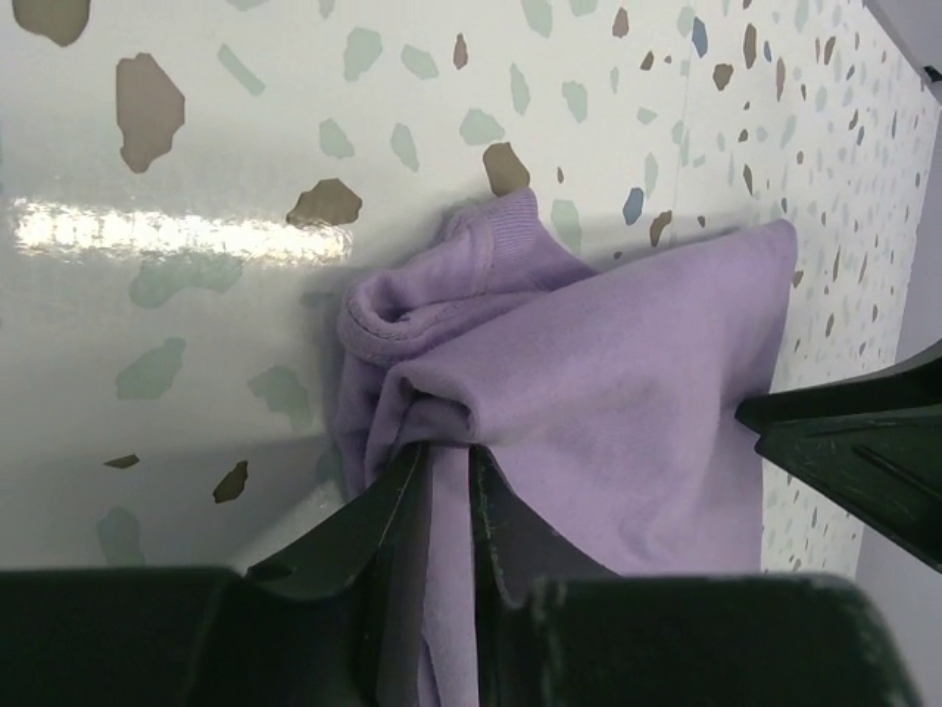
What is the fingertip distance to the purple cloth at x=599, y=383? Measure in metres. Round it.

0.06 metres

